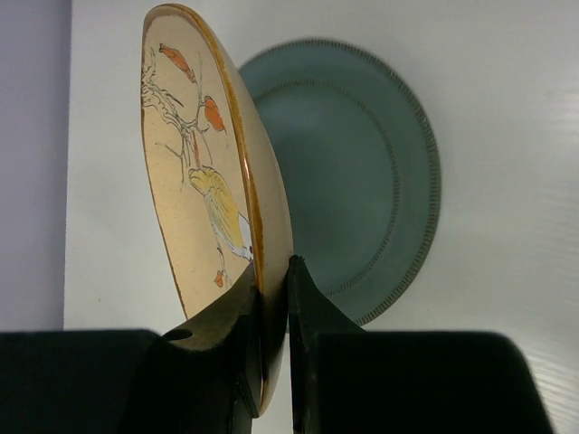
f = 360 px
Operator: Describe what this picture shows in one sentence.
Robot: A black gripper holds a cream plate with a brown rim and an orange and yellow painted design, above a teal plate on a white surface.
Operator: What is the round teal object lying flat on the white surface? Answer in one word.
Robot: Plate
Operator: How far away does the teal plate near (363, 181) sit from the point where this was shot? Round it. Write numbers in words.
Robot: ten inches
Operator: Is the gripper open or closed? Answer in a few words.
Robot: Closed around an object
